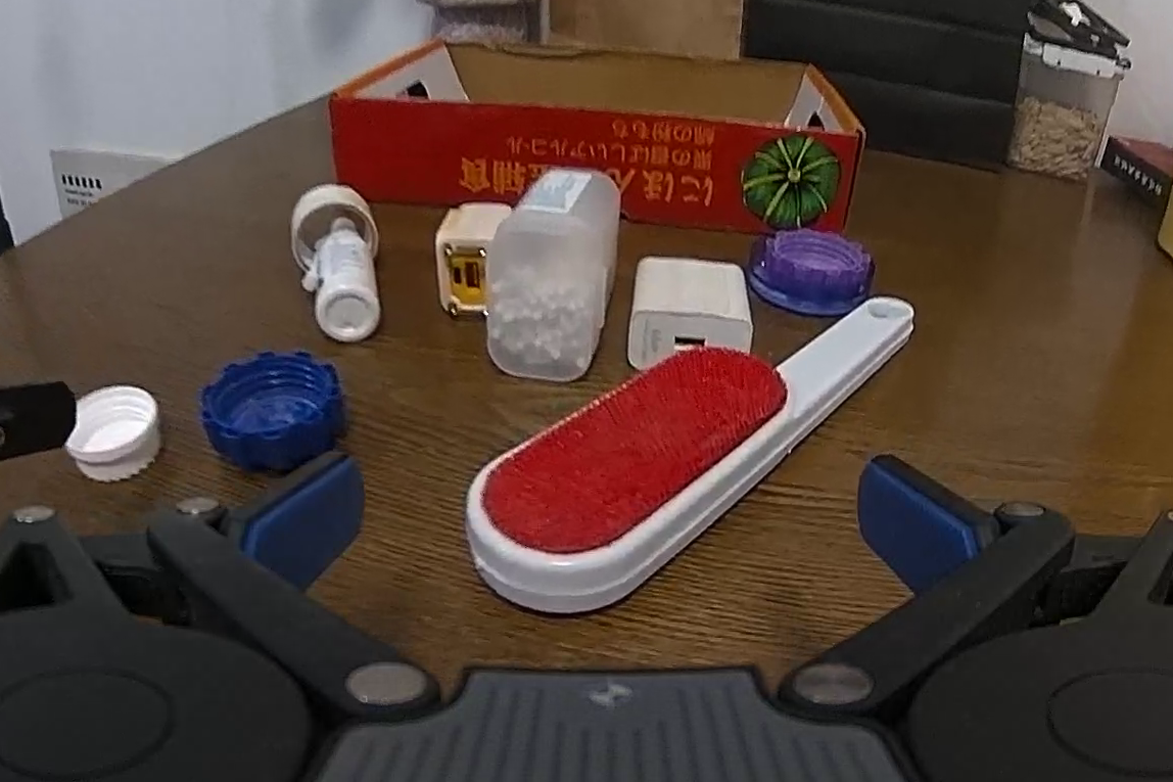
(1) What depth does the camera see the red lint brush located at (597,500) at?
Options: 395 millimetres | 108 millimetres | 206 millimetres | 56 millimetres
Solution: 206 millimetres
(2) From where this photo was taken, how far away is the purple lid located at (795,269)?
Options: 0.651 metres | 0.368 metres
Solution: 0.368 metres
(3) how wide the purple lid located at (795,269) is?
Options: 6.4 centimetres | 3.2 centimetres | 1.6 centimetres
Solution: 6.4 centimetres
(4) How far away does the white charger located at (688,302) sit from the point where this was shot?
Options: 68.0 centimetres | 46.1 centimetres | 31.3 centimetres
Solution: 31.3 centimetres
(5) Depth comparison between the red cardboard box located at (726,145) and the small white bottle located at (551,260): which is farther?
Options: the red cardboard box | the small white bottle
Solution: the red cardboard box
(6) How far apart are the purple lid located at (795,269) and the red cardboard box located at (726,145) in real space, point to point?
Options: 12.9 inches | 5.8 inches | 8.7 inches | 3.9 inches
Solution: 3.9 inches
